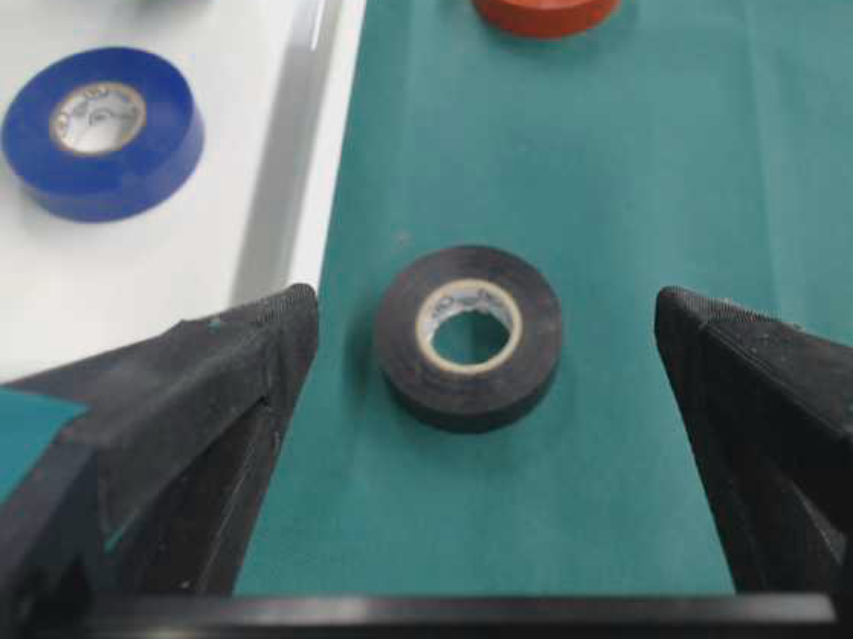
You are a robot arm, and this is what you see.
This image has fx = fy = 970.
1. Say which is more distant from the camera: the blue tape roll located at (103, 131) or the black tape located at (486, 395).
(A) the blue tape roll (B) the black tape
(A)
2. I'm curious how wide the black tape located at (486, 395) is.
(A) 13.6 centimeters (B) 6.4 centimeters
(B)
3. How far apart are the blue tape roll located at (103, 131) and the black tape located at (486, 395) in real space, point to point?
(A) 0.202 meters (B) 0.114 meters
(A)
